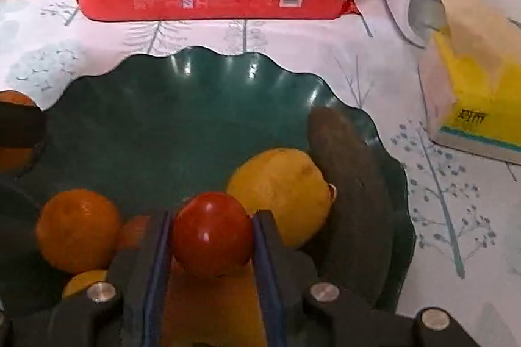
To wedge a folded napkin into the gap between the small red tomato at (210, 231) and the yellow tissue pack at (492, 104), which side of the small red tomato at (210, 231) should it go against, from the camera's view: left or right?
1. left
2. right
2.
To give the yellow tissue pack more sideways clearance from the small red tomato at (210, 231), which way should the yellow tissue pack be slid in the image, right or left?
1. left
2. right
2.
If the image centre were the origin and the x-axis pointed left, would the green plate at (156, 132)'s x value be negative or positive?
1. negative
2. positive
2.
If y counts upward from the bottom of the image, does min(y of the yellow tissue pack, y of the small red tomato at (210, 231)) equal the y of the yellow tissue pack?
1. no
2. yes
1.
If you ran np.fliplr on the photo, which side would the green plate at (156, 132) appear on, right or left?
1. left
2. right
2.
